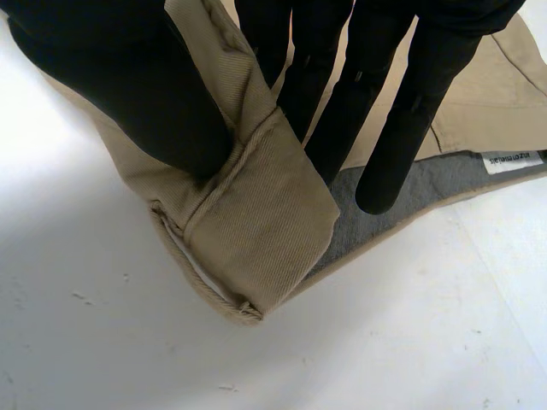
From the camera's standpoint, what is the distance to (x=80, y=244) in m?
0.127

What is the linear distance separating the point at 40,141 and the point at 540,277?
0.296 meters

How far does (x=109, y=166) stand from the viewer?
138mm

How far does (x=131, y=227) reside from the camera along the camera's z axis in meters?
0.134

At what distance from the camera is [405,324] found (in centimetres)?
17.5

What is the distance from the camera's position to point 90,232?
129 mm

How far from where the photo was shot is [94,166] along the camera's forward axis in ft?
0.444

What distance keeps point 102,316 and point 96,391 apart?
25 mm

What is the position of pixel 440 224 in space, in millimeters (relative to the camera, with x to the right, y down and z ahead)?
(103, 13, 203)

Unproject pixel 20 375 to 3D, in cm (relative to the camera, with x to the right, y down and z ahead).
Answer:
(-8.3, 5.8, 11.2)

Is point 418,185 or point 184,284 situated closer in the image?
point 184,284

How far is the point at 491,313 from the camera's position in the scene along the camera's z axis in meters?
0.199

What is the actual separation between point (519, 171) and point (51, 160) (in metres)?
0.295

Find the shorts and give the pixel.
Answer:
(255, 214)

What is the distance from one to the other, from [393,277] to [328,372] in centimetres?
6.1

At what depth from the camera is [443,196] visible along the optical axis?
8.37 inches

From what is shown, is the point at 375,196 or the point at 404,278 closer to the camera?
the point at 375,196
